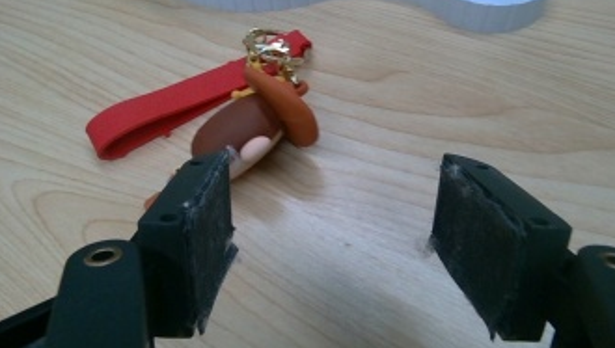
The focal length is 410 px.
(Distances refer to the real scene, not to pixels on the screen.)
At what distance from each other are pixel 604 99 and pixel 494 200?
0.128 metres

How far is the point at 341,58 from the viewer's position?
0.640 ft

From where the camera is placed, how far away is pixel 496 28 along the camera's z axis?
195mm

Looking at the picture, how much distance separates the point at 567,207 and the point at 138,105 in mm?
170

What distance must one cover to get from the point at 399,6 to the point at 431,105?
72 mm

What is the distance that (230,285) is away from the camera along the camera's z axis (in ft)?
0.447

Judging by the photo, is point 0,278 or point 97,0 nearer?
point 0,278

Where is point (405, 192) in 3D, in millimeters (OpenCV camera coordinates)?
(36, 7, 151)

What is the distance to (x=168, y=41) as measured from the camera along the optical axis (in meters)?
0.214

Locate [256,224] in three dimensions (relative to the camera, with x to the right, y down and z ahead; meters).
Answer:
(-0.019, 0.018, 0.149)

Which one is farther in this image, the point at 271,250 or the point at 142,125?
the point at 142,125

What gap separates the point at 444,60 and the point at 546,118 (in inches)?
2.01

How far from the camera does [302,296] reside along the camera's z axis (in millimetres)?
132

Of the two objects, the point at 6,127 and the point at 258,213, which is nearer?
the point at 258,213

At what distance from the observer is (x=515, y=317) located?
0.252ft

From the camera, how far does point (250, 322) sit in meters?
0.129

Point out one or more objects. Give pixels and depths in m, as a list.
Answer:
- keychain (252,114): 0.142 m

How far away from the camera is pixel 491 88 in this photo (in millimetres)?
177
